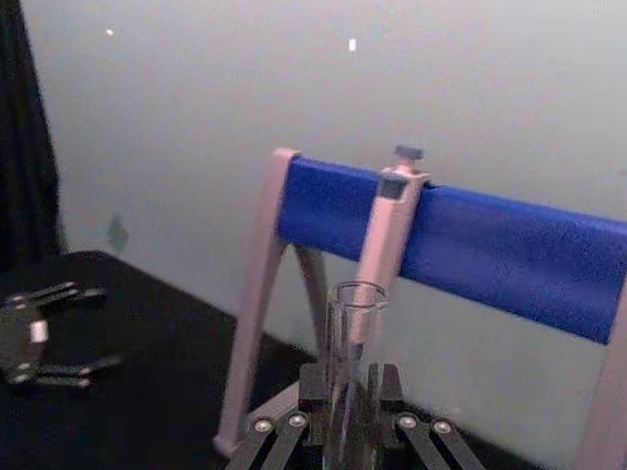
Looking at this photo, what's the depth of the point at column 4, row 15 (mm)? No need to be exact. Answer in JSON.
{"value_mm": 857}
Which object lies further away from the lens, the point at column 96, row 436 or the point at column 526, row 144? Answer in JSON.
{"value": "point at column 96, row 436"}
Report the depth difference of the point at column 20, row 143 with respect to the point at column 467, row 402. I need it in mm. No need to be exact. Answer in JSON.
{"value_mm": 417}
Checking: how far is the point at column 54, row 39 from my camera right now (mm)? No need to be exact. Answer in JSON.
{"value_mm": 832}
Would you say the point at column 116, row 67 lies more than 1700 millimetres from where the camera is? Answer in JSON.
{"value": false}
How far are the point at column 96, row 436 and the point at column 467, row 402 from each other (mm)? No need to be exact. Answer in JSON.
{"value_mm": 360}
